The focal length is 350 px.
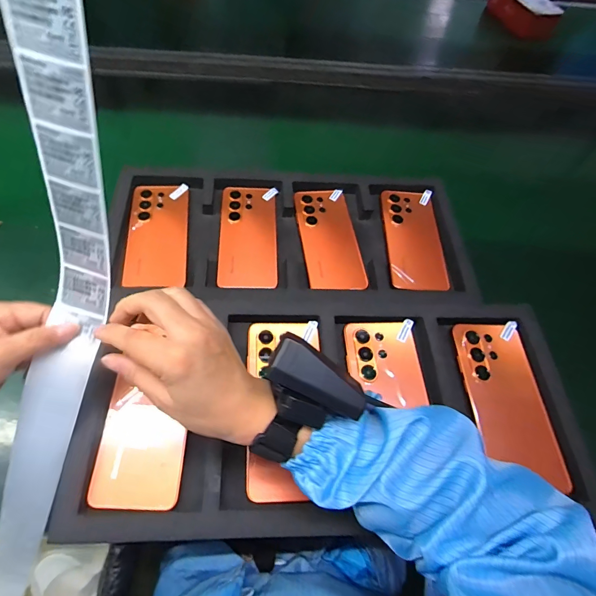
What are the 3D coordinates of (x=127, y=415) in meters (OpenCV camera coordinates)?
(-0.164, 0.112, 0.330)

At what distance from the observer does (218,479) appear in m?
0.310

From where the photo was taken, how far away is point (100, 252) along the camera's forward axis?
261 millimetres

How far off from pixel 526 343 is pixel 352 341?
20.1 cm

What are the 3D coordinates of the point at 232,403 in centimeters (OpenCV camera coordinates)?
(-4.6, 7.3, 24.3)

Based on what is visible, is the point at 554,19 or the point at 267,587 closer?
the point at 267,587

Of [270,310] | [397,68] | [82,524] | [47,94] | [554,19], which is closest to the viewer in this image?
[47,94]

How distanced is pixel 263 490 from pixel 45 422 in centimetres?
19.8

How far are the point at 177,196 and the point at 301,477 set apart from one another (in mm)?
405

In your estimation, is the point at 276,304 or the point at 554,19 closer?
the point at 276,304

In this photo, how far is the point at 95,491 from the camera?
301 mm

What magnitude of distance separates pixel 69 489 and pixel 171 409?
16.0cm

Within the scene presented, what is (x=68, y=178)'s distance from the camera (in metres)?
0.225

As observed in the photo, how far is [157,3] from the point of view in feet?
3.323

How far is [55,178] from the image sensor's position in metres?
0.228

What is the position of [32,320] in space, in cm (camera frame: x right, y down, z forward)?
(-21.3, 1.8, 26.9)

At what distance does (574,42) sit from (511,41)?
1.404 feet

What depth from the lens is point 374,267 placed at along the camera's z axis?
0.481 metres

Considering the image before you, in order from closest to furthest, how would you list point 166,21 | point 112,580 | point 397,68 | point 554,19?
point 112,580
point 397,68
point 554,19
point 166,21

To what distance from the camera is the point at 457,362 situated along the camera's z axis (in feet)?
1.343

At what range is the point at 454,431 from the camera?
0.264m

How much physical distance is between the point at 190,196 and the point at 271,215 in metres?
0.122
